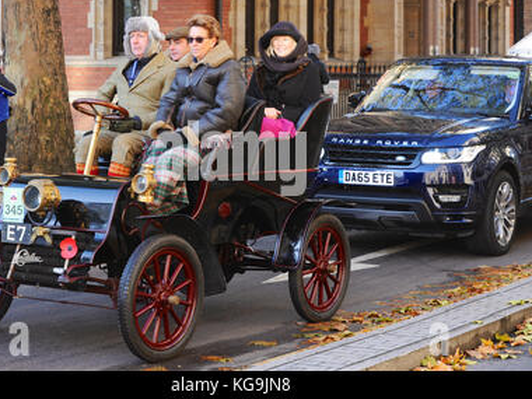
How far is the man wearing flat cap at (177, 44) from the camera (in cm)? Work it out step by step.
Edge pixels: (176, 27), (178, 61)
Actual span ≈ 22.4 cm
Apparent span = √((178 - 176)² + (61 - 27)²) = 34 px
Focal length ≈ 1100 px
Depth = focal length · actual span / apparent span = 1100 · 22.4 / 34 = 724.7 cm
